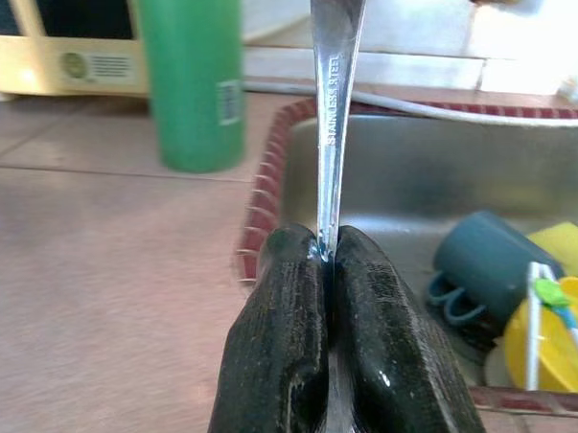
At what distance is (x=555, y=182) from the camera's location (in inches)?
16.68

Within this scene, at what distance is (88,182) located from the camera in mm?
238

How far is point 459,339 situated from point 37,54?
41.8cm

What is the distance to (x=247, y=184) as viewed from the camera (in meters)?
0.24

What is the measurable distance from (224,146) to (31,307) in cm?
13.9

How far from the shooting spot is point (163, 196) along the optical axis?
0.23m

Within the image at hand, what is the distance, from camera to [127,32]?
0.28 m

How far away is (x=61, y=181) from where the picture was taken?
23.8 centimetres

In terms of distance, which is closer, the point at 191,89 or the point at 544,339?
the point at 191,89

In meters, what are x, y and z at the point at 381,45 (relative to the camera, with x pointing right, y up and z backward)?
(0.106, 0.196, -0.438)

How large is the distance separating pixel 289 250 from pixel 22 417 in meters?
0.10

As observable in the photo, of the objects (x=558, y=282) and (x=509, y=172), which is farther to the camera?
(x=509, y=172)

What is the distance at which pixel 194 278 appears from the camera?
0.17m

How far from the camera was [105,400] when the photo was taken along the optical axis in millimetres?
121

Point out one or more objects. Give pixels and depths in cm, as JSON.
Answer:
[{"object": "spoon", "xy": [331, 108], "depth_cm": 9.1}]

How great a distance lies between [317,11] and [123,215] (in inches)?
6.28

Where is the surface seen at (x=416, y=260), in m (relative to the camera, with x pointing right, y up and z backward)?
(0.137, -0.047, -0.417)

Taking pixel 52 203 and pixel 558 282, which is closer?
pixel 52 203
